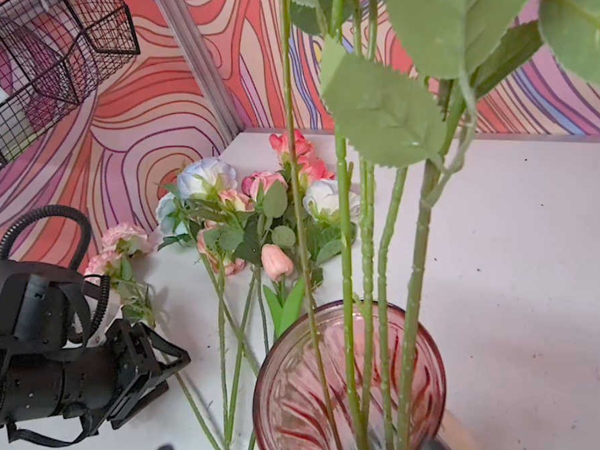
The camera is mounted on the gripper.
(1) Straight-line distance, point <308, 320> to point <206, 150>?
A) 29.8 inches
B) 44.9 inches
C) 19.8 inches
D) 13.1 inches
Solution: A)
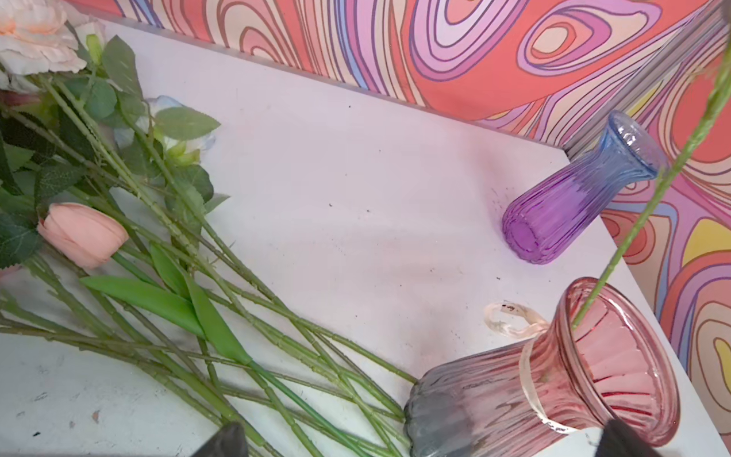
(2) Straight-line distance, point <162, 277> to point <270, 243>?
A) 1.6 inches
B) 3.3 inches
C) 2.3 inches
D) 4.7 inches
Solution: D)
